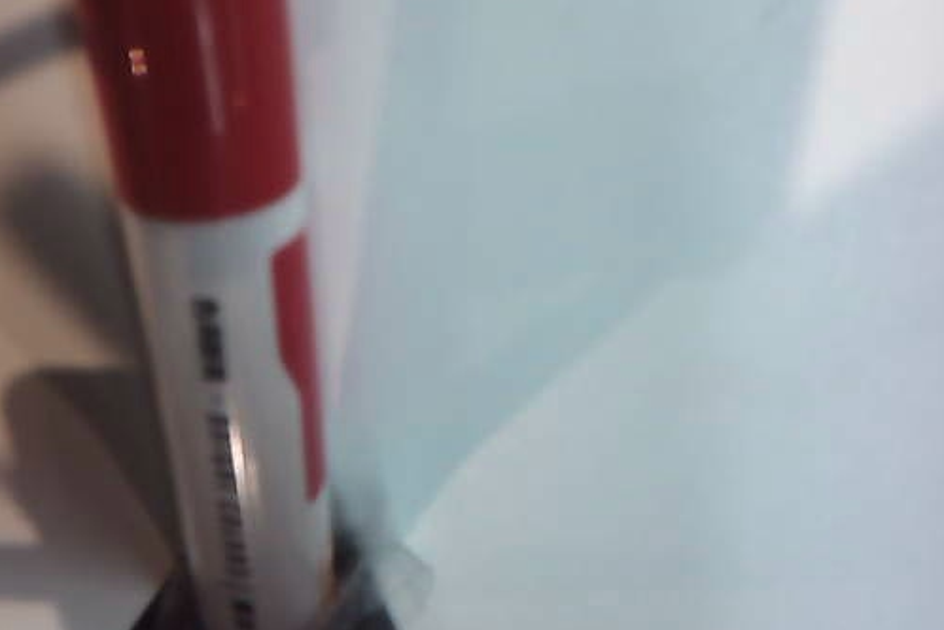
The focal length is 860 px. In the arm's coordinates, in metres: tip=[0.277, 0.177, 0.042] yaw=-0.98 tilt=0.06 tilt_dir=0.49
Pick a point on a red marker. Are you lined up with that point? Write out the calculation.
Red marker: pixel (186, 57)
Spot straight below the gripper: (276, 559)
Gap right in the image ≈ -0.005 m
Gap up in the image ≈ 0.057 m
Image right, in the arm's axes = (cos(yaw), sin(yaw)) = (cos(-0.98), sin(-0.98)) = (0.557, -0.830)
Image up, in the arm's axes = (-sin(yaw), cos(yaw)) = (0.830, 0.557)
Move = gap right × image right + gap up × image up = -0.005 × (0.557, -0.830) + 0.057 × (0.830, 0.557) = (0.045, 0.036) m
Target = tip + move = (0.277, 0.177) + (0.045, 0.036) = (0.322, 0.213) m
Length of the move = √(0.045² + 0.036²) = 0.058 m
Lined up (within 0.02 m)? 0.058 ≥ 0.02, so no
